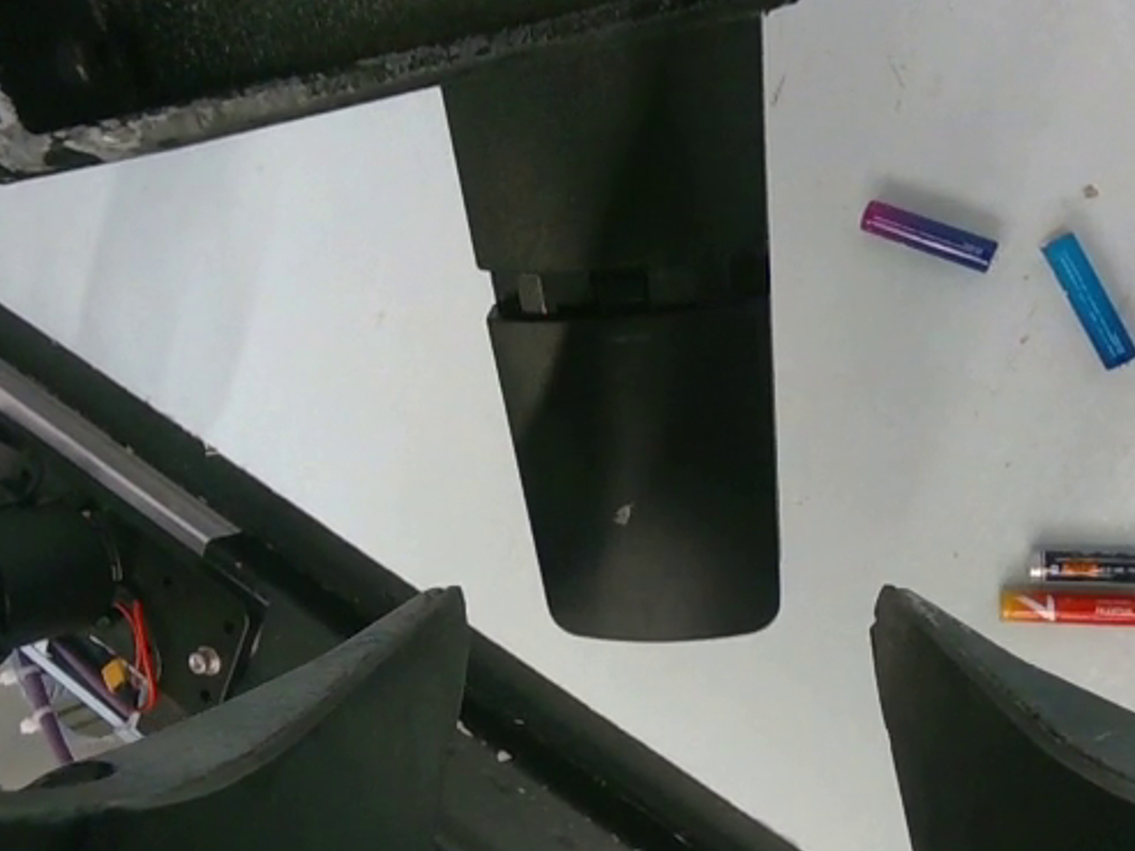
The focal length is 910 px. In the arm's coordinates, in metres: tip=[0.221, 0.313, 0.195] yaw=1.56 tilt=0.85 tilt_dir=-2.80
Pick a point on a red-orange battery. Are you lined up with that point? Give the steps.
Red-orange battery: pixel (1025, 603)
Going straight down, the gripper lands at: (667, 605)
Offset right in the image ~ 0.054 m
Offset up in the image ~ -0.031 m
Image right, in the arm's axes = (cos(yaw), sin(yaw)) = (cos(1.56), sin(1.56)) = (0.011, 1.000)
Image up, in the arm's axes = (-sin(yaw), cos(yaw)) = (-1.000, 0.011)
Move = offset right * image right + offset up * image up = 0.054 * (0.011, 1.000) + (-0.031) * (-1.000, 0.011) = (0.032, 0.054) m
New position = tip + move = (0.221, 0.313) + (0.032, 0.054) = (0.253, 0.367) m
Distance to move = sqrt(0.032**2 + 0.054**2) = 0.063 m
Lined up (within 0.02 m)? 0.063 >= 0.02, so no
